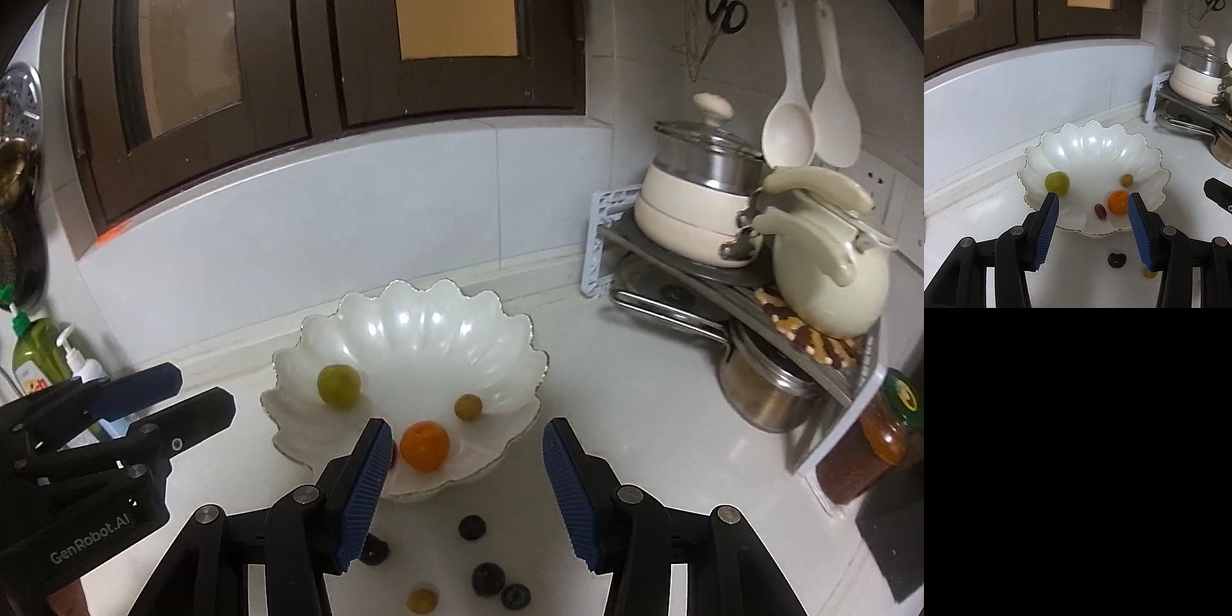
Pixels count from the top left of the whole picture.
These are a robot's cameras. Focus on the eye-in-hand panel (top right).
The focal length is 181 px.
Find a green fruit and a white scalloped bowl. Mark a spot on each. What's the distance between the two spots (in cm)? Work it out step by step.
Green fruit: pixel (1057, 182), depth ≈ 32.5 cm
White scalloped bowl: pixel (1095, 142), depth ≈ 43.9 cm
Gap in the image plane ≈ 10.5 cm
Depth gap = 43.9 - 32.5 = 11.4 cm
Distance = sqrt(gap in the image plane^2 + depth gap^2) = sqrt(10.5^2 + 11.4^2) = 15.5 cm
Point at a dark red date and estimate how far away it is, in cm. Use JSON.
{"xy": [1099, 211], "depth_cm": 31.2}
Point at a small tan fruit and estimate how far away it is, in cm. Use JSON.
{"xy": [1126, 180], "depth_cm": 36.1}
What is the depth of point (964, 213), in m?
0.299
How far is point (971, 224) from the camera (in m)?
0.286
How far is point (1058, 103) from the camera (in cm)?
39.2
